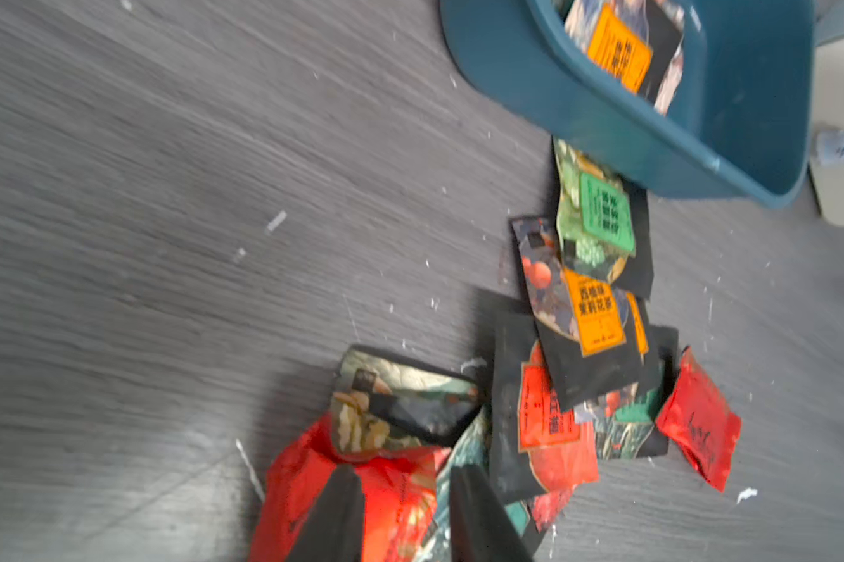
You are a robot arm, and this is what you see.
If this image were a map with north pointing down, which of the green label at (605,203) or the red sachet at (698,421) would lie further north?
the red sachet

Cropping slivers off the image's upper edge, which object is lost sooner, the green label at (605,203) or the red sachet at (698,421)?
the green label

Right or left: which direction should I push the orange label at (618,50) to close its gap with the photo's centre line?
left

